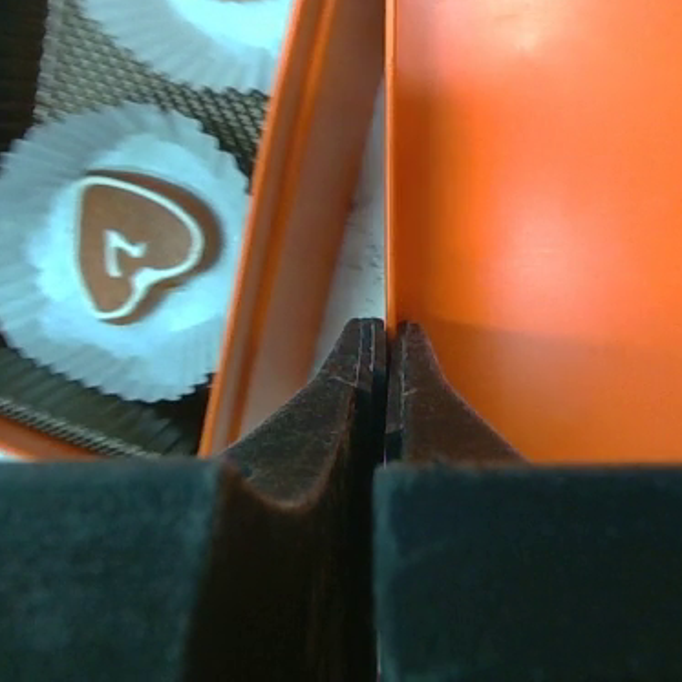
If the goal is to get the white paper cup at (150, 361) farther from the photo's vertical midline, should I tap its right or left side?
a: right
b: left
a
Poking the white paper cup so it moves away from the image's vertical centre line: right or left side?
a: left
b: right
b
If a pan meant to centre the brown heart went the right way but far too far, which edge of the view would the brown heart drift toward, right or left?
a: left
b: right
b
